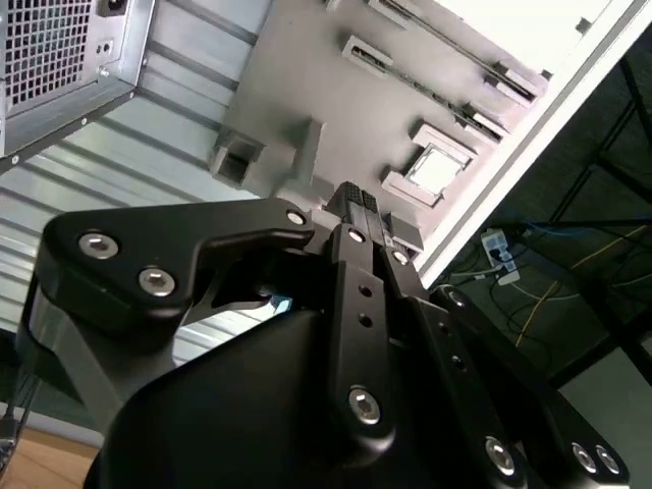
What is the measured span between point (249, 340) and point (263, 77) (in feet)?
0.955

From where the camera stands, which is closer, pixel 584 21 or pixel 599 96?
pixel 584 21

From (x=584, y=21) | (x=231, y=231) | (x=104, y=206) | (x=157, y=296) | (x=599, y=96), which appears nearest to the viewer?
(x=157, y=296)

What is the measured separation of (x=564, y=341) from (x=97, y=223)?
6.194 feet

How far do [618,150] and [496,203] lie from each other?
1.075m

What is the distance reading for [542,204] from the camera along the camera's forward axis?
126.9cm

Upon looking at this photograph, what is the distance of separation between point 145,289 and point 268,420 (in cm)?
3.0

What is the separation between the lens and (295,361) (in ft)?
0.251

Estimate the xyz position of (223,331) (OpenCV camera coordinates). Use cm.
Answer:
(-12.3, 10.9, 49.1)

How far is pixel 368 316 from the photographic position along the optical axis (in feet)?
0.287

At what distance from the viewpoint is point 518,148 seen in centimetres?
35.6

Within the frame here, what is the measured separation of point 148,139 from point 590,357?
187.2cm

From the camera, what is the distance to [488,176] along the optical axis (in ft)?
1.203

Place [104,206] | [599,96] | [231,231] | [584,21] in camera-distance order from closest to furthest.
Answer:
[231,231] → [584,21] → [104,206] → [599,96]

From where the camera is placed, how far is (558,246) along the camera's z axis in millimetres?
1345

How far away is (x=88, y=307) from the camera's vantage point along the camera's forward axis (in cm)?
6.8

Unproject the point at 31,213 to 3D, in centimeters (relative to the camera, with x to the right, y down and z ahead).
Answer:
(-30.1, -3.0, 40.9)

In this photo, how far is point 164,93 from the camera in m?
0.337

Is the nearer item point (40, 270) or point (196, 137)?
point (40, 270)

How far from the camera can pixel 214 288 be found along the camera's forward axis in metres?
0.099

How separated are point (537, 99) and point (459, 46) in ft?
0.230

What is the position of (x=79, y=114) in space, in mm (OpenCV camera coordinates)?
(-159, -83, 259)

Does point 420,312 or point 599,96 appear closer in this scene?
point 420,312
